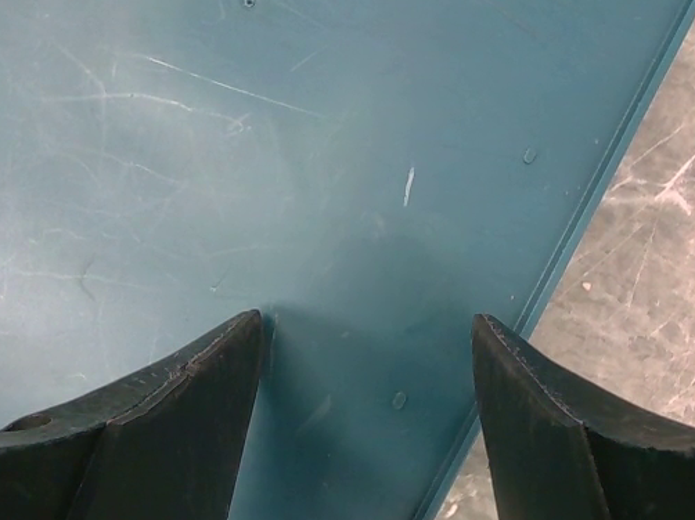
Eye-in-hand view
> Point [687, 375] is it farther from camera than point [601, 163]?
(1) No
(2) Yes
(2) Yes
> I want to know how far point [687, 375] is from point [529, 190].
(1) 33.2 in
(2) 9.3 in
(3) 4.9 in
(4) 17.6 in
(2) 9.3 in
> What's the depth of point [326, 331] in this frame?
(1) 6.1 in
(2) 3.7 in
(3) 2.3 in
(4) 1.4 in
(1) 6.1 in
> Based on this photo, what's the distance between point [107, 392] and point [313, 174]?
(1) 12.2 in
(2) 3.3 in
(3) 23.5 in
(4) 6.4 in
(2) 3.3 in
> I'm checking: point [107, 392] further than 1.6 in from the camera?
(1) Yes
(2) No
(1) Yes
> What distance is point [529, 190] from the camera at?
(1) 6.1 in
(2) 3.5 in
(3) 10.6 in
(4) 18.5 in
(1) 6.1 in
